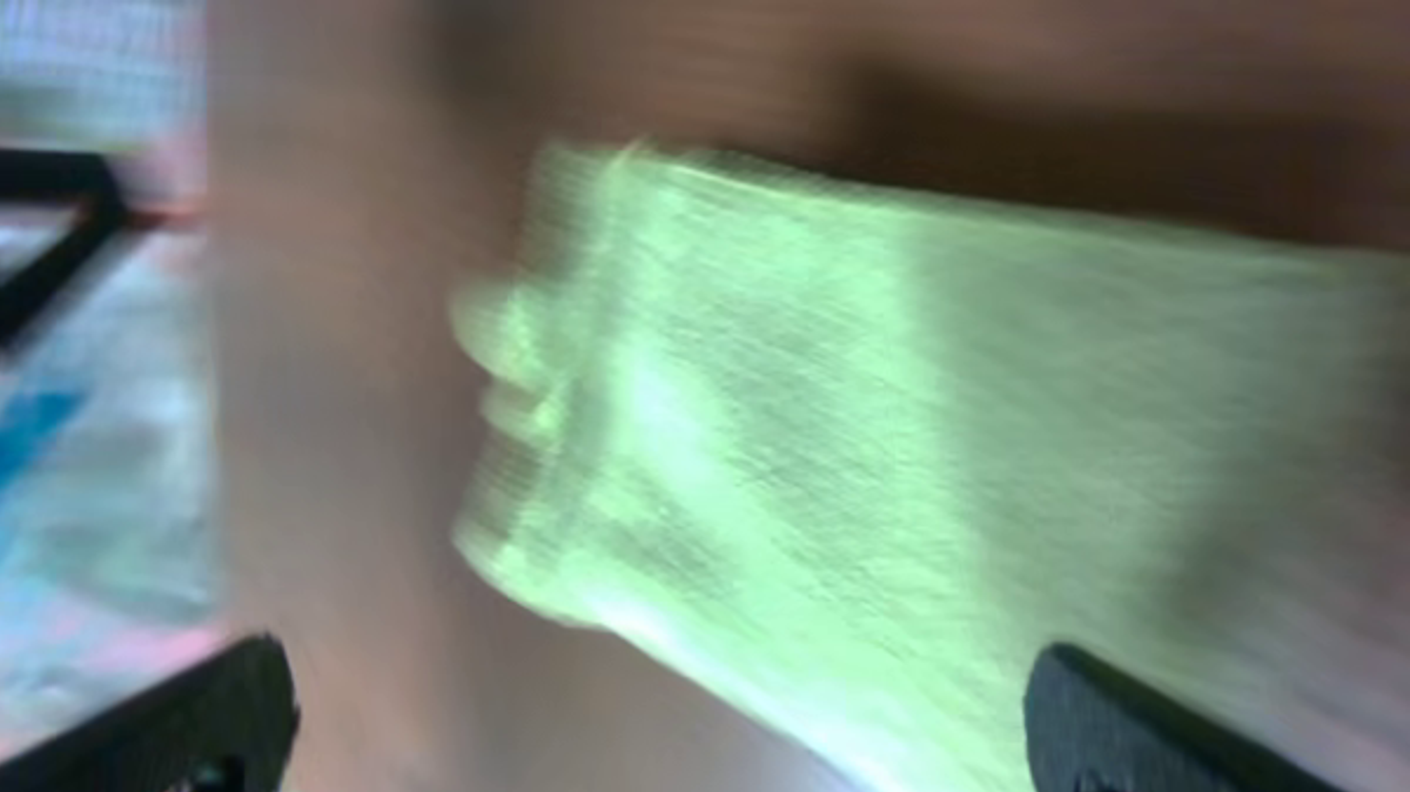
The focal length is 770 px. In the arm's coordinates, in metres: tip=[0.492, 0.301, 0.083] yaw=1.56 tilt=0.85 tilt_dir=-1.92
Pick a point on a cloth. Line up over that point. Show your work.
Cloth: pixel (922, 433)
Spot straight below the gripper: (963, 547)
Offset right in the image ≈ -0.011 m
Offset up in the image ≈ 0.021 m
Image right, in the arm's axes = (cos(yaw), sin(yaw)) = (cos(1.56), sin(1.56)) = (0.011, 1.000)
Image up, in the arm's axes = (-sin(yaw), cos(yaw)) = (-1.000, 0.011)
Move = offset right × image right + offset up × image up = -0.011 × (0.011, 1.000) + 0.021 × (-1.000, 0.011) = (-0.021, -0.011) m
New position = tip + move = (0.492, 0.301) + (-0.021, -0.011) = (0.471, 0.290) m
Length of the move = √((-0.021)² + (-0.011)²) = 0.024 m
Lined up before moving (within 0.02 m)? 0.024 ≥ 0.02, so no
